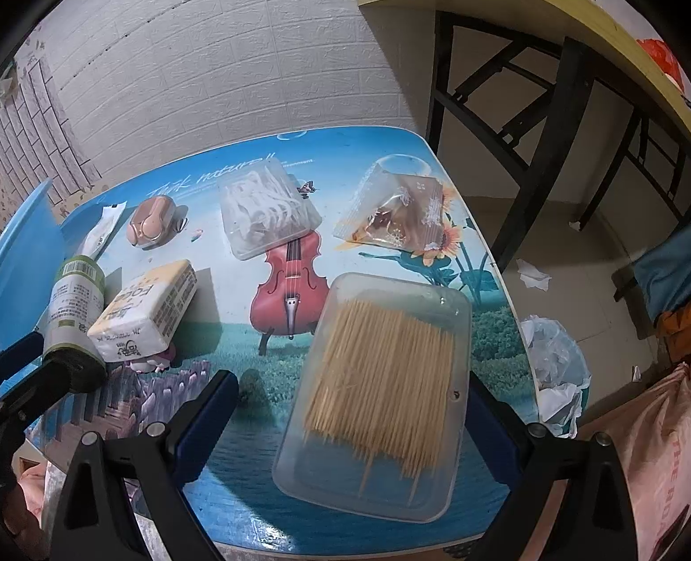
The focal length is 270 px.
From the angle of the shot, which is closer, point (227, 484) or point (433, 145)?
point (227, 484)

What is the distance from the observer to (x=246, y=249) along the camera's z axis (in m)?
0.161

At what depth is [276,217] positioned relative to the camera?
0.160 metres

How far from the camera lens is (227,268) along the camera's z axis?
16.3cm

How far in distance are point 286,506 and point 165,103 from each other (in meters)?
0.864

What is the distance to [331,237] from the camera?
17.3 cm

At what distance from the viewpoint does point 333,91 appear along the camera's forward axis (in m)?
0.585

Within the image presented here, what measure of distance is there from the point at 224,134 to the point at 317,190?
641mm

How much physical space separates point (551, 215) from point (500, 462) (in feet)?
4.293

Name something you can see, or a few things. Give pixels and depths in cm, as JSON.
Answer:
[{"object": "counter", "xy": [388, 141], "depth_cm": 25.3}]

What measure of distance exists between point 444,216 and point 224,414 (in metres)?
0.179

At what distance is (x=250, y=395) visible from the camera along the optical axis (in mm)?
115

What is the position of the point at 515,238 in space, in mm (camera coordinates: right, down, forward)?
(256, -67, 351)

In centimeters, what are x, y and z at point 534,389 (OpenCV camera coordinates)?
(9.6, 5.4, 10.5)

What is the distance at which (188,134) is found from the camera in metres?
0.607

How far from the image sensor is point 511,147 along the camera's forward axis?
320mm

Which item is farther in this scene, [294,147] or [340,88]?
[340,88]

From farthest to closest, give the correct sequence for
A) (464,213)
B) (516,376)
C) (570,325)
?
1. (570,325)
2. (464,213)
3. (516,376)
